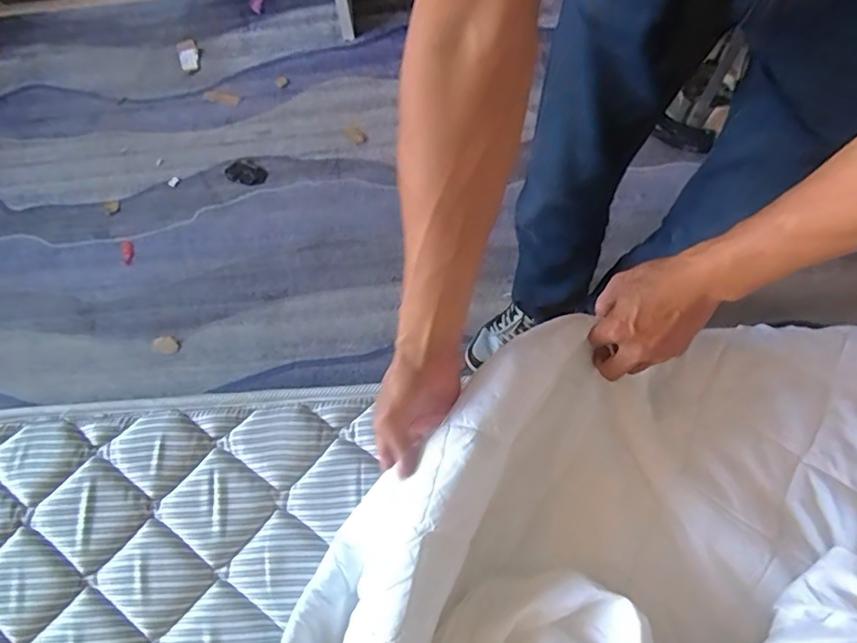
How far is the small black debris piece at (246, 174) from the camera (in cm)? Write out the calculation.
Endpoints: (225, 167), (266, 178)
Real size ≈ 11.5 cm
Size in the image = √((266 - 225)² + (178 - 167)²) = 42 px
Focal length ≈ 530 px
Depth = focal length · real size / size in the image = 530 · 11.5 / 42 = 145.1 cm
